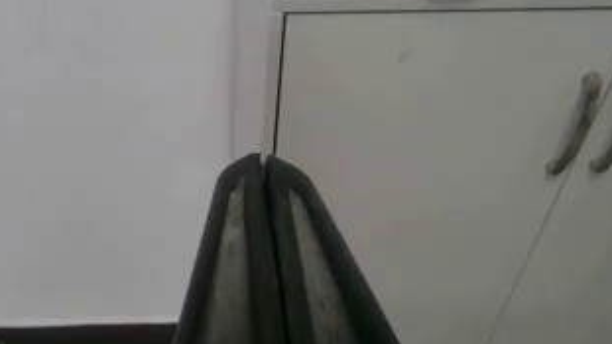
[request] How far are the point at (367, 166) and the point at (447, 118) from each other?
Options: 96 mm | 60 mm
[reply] 60 mm
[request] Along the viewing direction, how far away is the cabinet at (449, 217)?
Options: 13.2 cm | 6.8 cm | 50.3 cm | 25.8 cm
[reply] 50.3 cm
